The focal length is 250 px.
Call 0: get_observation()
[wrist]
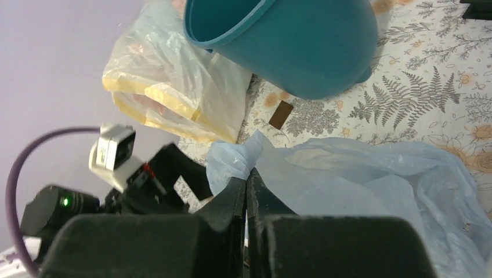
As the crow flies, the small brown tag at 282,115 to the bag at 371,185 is 10.5 inches.
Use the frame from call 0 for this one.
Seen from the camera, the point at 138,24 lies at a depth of 20.6 inches.
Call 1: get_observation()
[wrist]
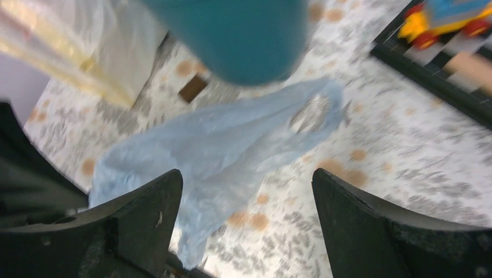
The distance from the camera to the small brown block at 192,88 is 19.9 inches.
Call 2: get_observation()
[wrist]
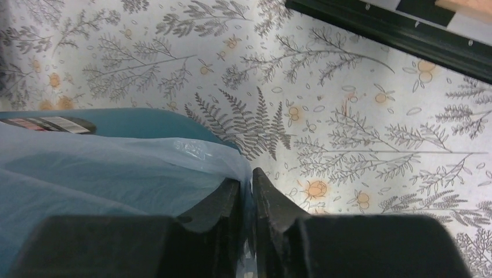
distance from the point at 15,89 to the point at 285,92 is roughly 16.2 inches
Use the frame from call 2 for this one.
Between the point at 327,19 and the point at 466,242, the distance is 9.3 inches.
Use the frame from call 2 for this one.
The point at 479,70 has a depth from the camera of 7.5 inches.
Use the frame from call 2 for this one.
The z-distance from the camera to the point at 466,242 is 8.8 inches.
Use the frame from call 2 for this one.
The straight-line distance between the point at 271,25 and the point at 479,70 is 6.8 inches.
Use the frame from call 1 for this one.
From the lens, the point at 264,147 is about 17.3 inches away.
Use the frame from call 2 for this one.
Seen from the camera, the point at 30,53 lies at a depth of 13.8 inches.
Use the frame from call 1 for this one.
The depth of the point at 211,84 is 20.2 inches.
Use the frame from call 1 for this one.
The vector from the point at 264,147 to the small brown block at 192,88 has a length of 7.7 inches.
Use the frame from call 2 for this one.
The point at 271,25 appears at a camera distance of 9.4 inches.
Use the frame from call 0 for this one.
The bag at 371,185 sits 12.8 inches from the camera.
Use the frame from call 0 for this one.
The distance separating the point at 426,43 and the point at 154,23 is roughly 19.6 inches.
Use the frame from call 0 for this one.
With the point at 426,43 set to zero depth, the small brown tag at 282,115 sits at 6.0 inches.
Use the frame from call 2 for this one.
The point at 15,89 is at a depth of 14.8 inches.
